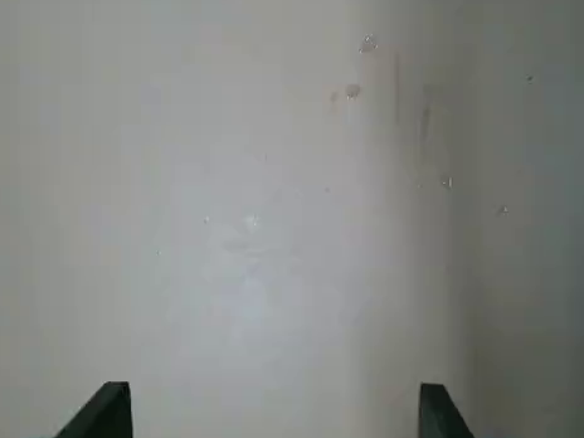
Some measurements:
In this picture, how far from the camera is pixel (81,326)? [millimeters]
The depth is 628 mm.
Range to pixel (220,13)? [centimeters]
Around 54.1 cm.
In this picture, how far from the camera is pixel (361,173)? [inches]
Estimated at 22.1 in.
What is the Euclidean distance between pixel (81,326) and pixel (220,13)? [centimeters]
Somewhere around 42.1 cm.
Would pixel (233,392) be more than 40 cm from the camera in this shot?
Yes.
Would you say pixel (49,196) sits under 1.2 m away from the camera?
Yes.
